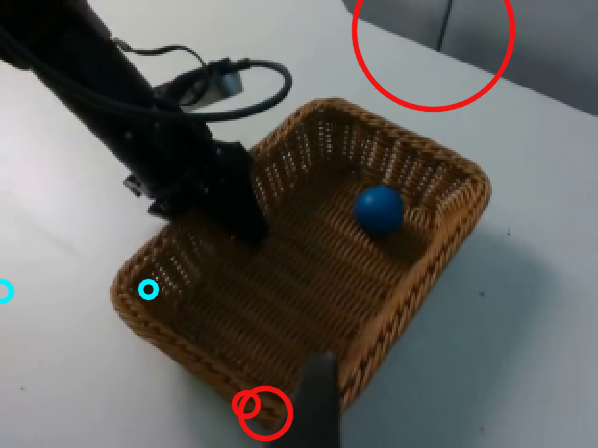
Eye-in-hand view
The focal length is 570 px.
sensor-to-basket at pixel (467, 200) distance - 499 millimeters
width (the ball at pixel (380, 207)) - 44 millimeters
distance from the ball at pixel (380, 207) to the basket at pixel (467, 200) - 75 millimeters
